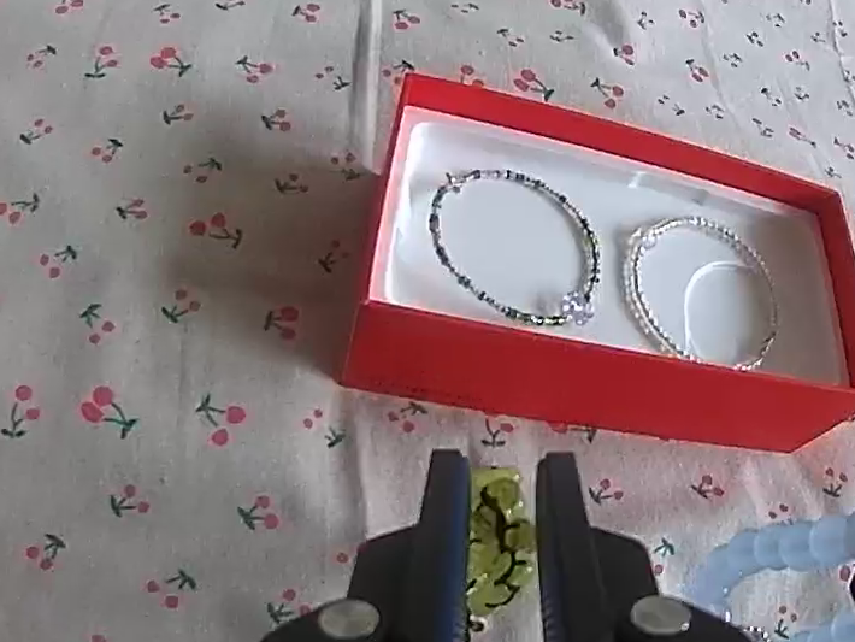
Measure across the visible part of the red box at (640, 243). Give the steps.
Real span ≈ 10.9 cm
Endpoints: (605, 428), (661, 134)
Span in pixels = √((661 - 605)² + (428 - 134)²) = 299 px
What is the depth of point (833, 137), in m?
0.39
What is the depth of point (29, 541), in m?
0.18
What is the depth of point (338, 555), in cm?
20.9
